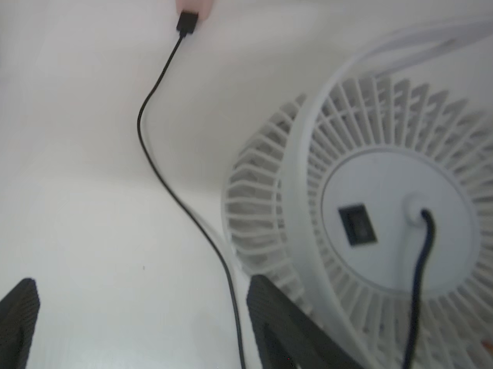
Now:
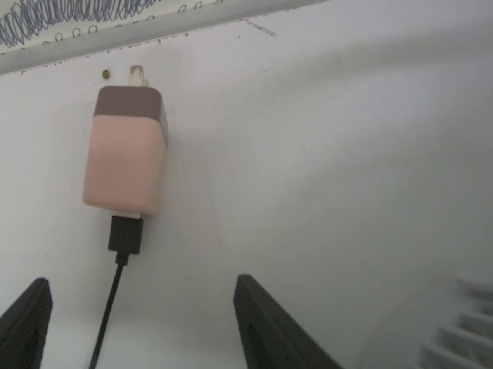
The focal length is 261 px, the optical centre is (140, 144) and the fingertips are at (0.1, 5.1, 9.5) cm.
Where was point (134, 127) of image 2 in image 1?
out of view
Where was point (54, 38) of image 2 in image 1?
out of view
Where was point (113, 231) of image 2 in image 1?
[179, 20]
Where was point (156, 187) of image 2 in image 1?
out of view
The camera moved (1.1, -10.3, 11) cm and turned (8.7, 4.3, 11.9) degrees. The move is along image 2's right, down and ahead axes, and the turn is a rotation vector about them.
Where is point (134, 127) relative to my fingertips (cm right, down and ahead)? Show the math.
Match in image 1: out of view, so can't triangulate
Depth by eye ~ 10.5 cm
Right of the camera = (x - centre x) * depth / focal length = (134 - 140) * 10.5 / 261 = -0.2 cm
Down from the camera = (y - centre y) * depth / focal length = (127 - 144) * 10.5 / 261 = -0.7 cm
From the fingertips = (right, down, depth) - fingertips = (-0.2, -0.7, 10.5) - (0.1, 5.1, 9.5) = (-0.3, -5.8, 1.0) cm
Would the fingertips close on that exact spot? no
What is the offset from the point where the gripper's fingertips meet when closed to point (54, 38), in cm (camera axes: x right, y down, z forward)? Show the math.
Match in image 1: out of view, so can't triangulate
Depth by eye ~ 19.8 cm
Right of the camera ~ -6.6 cm
Down from the camera ~ -7.5 cm
From the fingertips = (right, down, depth) - fingertips = (-6.6, -7.5, 19.8) - (0.1, 5.1, 9.5) = (-6.7, -12.6, 10.3) cm
Would the fingertips close on that exact spot? no
